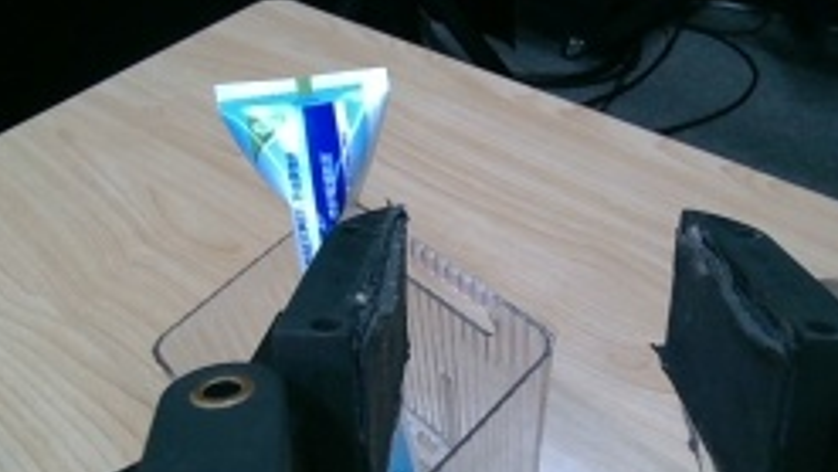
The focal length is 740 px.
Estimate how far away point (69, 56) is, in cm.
89.9
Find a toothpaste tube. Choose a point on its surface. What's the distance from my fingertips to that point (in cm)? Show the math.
Where the fingertips would meet: pixel (538, 287), depth ≈ 11.2 cm
Toothpaste tube: pixel (303, 120), depth ≈ 24.5 cm
Forward = object depth - fingertip depth = 24.5 - 11.2 = 13.3 cm
Right of the fingertips ≈ -6.7 cm
Down from the fingertips ≈ -4.7 cm
Distance = √(forward² + right² + down²) = √(13.3² + (-6.7)² + (-4.7)²) = 15.6 cm
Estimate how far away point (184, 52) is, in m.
0.605
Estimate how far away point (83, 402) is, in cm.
36.3
